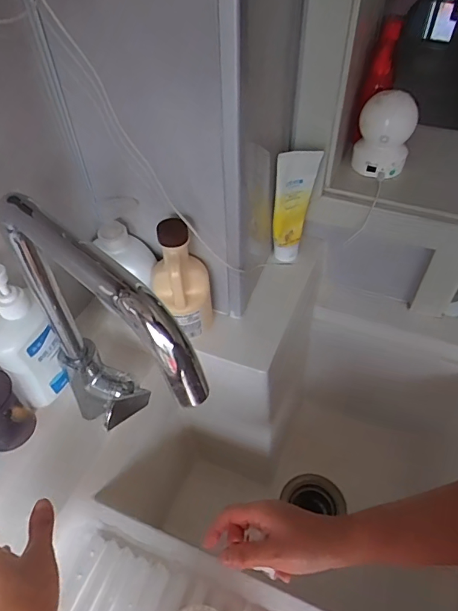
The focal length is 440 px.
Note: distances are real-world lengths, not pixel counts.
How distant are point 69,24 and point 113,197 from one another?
18.6 centimetres

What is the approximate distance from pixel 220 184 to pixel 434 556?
40.9 cm

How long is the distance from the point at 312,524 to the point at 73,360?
0.302 m

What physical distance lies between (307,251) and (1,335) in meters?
0.470

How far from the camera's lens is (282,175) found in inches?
23.21

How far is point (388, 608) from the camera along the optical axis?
0.636 metres

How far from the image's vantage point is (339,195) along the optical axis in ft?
2.154

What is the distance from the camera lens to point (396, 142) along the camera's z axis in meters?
0.649

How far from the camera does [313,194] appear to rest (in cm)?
65.8

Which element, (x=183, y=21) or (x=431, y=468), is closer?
(x=183, y=21)

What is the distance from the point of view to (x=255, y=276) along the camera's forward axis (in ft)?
1.929

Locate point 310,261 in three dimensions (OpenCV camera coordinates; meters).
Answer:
(0.136, -0.074, 0.728)

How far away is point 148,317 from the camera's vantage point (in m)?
0.252

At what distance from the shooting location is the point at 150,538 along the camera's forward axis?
487 mm

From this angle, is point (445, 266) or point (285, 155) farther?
point (445, 266)

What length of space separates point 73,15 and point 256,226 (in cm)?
35.5

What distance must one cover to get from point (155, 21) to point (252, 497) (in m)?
0.696

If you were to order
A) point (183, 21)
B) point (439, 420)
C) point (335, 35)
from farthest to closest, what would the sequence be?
1. point (439, 420)
2. point (335, 35)
3. point (183, 21)

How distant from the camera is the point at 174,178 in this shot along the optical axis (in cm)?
46.7

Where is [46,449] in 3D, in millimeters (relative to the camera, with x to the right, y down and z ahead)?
(-275, 217, 659)

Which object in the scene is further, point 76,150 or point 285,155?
point 285,155

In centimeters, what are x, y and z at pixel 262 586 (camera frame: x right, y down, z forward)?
(3.5, 29.2, 45.3)

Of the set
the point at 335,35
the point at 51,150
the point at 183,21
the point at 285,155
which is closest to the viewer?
the point at 183,21
